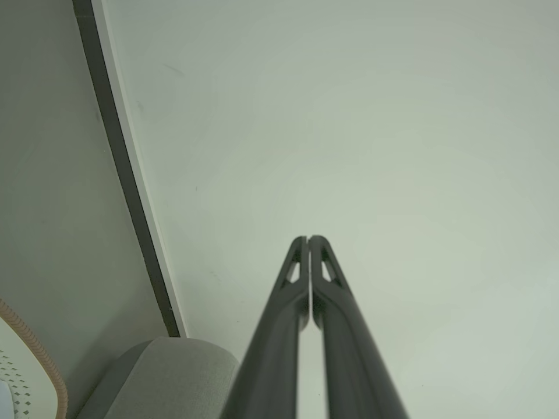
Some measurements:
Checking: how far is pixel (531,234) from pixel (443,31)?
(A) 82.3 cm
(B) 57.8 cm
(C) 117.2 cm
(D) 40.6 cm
(B)
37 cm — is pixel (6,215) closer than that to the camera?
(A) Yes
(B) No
(B)
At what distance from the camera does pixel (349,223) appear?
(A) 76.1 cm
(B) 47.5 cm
(A)
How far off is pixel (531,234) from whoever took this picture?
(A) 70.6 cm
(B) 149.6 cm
(A)
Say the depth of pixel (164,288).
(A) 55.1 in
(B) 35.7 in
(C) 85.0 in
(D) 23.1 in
(B)
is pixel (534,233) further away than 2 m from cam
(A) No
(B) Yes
(A)
